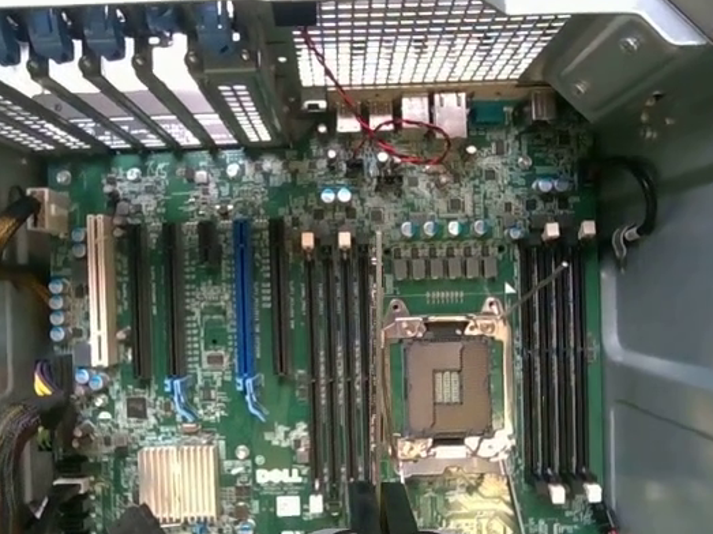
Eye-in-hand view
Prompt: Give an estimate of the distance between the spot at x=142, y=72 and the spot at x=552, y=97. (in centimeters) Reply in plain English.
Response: The distance separating the spot at x=142, y=72 and the spot at x=552, y=97 is roughly 21.0 centimeters.

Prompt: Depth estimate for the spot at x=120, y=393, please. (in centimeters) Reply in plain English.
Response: The spot at x=120, y=393 sits 30.8 centimeters from the camera.

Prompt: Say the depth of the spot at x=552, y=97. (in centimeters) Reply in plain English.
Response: From the lens, the spot at x=552, y=97 is about 29.8 centimeters away.

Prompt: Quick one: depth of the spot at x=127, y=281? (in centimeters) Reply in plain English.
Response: The camera is separated from the spot at x=127, y=281 by 31.1 centimeters.

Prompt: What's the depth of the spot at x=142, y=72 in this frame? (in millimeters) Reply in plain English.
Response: The spot at x=142, y=72 has a depth from the camera of 209 millimeters.

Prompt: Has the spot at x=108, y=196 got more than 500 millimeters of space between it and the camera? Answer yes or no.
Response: no

